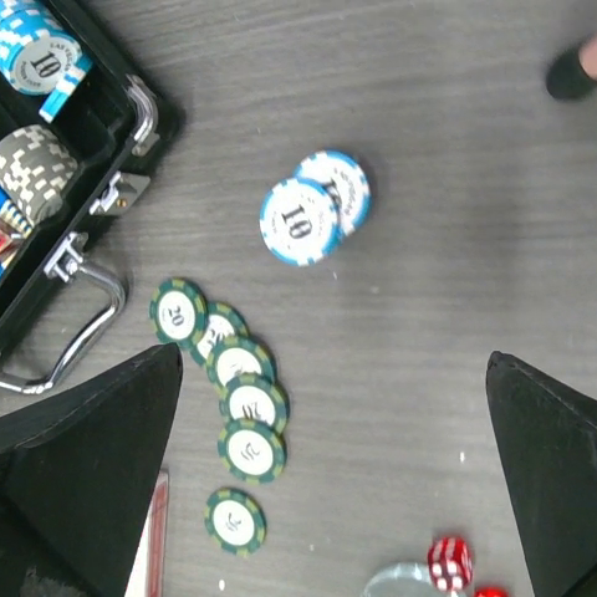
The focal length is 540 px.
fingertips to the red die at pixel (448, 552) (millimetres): 169
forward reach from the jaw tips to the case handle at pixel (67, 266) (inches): 4.5
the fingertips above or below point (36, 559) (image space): above
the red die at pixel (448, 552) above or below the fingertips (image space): below
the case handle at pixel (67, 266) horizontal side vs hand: left
